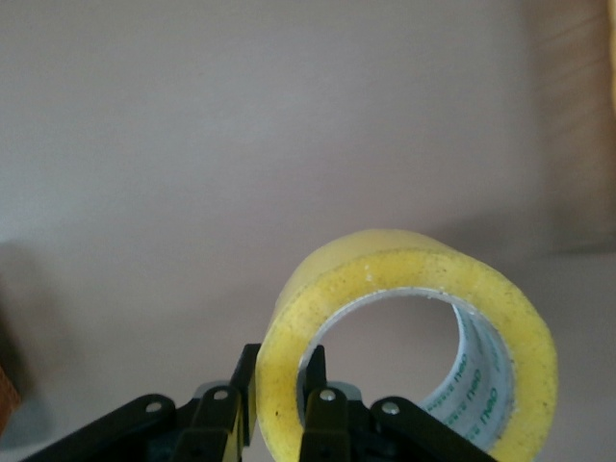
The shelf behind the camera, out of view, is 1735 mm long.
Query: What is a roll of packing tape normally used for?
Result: Sealing boxes and parcels
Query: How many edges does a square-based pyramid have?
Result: Eight edges
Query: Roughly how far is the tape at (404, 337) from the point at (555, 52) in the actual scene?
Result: From the tape at (404, 337) to the point at (555, 52) it is 281 mm.
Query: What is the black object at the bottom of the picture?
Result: It is a robot-style gripper with two jaws.
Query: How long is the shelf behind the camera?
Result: 1735 mm
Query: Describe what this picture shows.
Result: A black gripper is holding a roll of yellowish tape by its rim above a plain grey surface, with brown objects partly visible at the edges.
